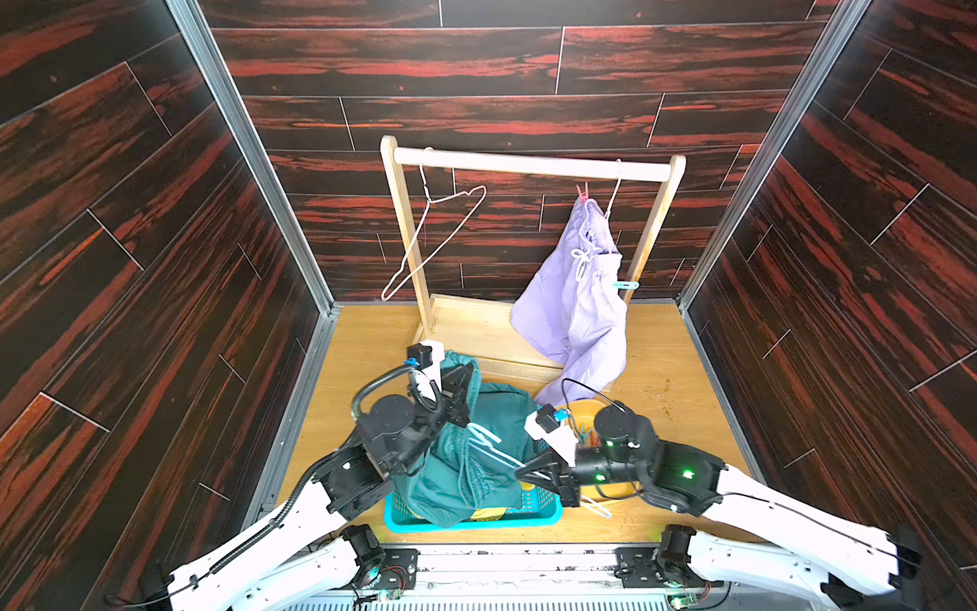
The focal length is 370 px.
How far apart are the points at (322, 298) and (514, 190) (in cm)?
71.2
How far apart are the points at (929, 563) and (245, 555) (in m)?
0.97
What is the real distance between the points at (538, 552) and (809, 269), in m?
0.81
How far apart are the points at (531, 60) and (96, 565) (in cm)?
109.8
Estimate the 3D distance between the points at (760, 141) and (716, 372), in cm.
60.9
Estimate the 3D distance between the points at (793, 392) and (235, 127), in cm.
134.1
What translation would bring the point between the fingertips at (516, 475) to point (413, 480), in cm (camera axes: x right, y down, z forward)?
-17.3, 1.2, 1.0
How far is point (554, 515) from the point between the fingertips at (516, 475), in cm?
17.5
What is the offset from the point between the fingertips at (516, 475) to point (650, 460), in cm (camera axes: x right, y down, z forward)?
16.9, -6.5, -12.3
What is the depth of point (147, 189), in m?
0.61
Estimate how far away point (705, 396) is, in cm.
101.7
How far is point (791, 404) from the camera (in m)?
0.82
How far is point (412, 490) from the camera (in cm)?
62.9
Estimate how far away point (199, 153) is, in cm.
72.3
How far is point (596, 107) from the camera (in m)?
0.79
